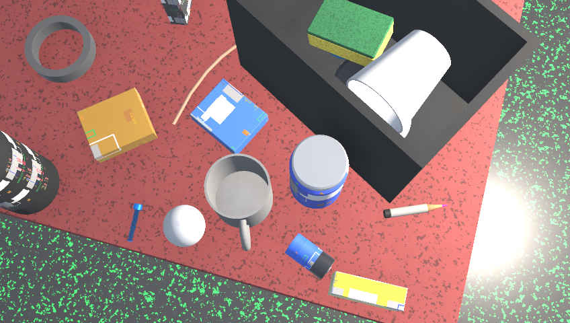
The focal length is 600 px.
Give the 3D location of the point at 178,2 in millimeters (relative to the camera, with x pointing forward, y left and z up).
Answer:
(841, 150, 224)

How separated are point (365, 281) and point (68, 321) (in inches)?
41.39

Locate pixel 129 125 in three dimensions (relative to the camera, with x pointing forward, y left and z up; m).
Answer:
(0.845, 0.220, 0.051)

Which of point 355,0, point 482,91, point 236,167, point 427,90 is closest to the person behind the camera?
point 482,91

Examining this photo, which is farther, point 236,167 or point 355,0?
point 355,0

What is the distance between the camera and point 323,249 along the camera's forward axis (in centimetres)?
82.8

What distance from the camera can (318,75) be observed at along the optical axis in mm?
658

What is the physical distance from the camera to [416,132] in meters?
0.86

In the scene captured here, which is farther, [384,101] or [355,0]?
[355,0]

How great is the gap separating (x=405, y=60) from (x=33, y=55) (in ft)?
1.78

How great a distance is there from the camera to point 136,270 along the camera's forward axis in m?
1.55

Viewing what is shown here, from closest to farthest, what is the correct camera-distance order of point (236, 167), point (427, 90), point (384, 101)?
point (427, 90) < point (384, 101) < point (236, 167)

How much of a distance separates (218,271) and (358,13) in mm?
391

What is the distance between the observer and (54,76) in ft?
2.85

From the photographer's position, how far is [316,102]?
741 millimetres

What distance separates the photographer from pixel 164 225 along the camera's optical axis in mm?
794

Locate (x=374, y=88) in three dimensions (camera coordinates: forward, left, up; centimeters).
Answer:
(68.7, -10.3, 8.4)

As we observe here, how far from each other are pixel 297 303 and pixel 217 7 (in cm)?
86.5

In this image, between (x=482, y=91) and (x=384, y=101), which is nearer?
(x=482, y=91)

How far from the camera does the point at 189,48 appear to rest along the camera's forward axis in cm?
90.2

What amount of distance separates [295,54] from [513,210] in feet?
3.66

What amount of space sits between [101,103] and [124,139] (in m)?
0.07

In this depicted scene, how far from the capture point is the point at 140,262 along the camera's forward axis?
155.8 centimetres
